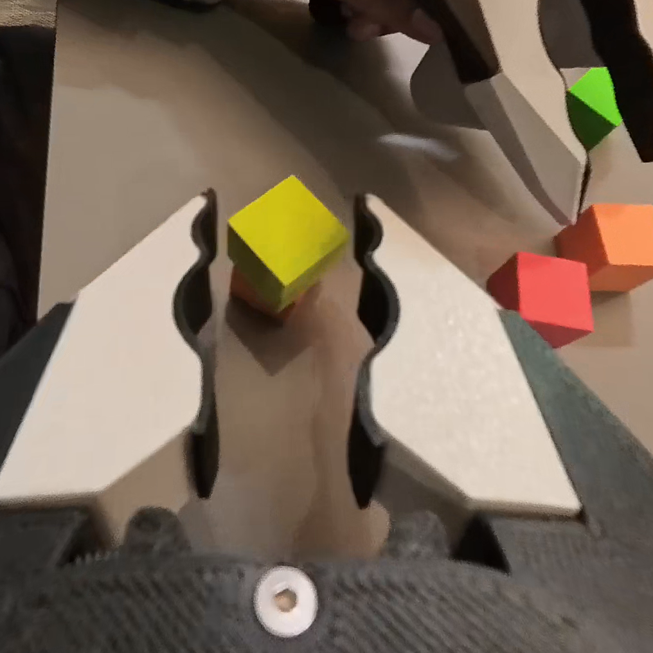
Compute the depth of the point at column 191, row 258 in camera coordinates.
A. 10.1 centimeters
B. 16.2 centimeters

A. 10.1 centimeters

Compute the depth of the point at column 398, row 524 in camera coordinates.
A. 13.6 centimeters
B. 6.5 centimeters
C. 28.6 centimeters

B. 6.5 centimeters

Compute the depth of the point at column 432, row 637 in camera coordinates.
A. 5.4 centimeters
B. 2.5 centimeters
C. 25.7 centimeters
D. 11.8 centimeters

A. 5.4 centimeters

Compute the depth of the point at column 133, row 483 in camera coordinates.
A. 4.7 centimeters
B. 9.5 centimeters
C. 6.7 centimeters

C. 6.7 centimeters

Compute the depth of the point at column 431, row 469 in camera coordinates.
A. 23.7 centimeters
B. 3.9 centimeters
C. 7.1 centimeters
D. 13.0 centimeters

C. 7.1 centimeters

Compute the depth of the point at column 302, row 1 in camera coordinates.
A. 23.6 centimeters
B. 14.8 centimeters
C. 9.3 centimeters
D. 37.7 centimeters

A. 23.6 centimeters

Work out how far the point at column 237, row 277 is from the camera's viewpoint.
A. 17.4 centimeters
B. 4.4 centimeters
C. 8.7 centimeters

A. 17.4 centimeters

